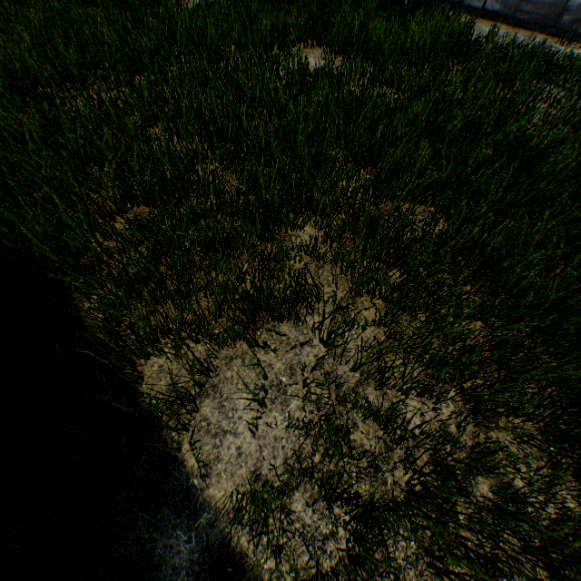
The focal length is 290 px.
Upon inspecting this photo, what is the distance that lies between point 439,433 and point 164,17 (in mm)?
9968

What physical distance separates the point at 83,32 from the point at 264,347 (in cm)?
754

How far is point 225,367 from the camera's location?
2.64 m

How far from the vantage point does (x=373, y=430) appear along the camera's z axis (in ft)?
7.84

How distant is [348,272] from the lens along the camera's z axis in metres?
3.26

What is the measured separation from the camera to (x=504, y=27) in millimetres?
7973

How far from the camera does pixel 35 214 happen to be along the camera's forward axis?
11.3 feet

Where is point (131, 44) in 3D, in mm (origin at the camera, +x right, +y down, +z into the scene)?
(-3036, -4696, 5535)

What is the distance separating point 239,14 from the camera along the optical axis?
702 cm

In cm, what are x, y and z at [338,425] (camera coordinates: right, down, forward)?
(37, 104, 225)

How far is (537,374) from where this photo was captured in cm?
256

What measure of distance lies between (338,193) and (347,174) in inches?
26.7

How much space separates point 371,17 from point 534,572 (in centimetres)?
1021

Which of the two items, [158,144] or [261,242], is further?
[158,144]

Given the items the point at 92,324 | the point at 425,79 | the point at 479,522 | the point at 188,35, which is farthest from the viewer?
the point at 188,35

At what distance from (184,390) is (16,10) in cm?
974

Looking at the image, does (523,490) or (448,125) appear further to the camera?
(448,125)

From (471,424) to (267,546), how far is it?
1865mm

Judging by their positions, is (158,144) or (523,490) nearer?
(523,490)

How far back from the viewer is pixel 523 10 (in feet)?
25.1

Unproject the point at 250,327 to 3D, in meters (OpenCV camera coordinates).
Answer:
(-0.37, 0.34, 2.66)

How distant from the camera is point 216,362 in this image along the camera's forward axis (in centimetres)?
266

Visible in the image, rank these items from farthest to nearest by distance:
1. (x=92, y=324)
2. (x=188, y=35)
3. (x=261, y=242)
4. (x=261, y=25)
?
(x=261, y=25), (x=188, y=35), (x=261, y=242), (x=92, y=324)
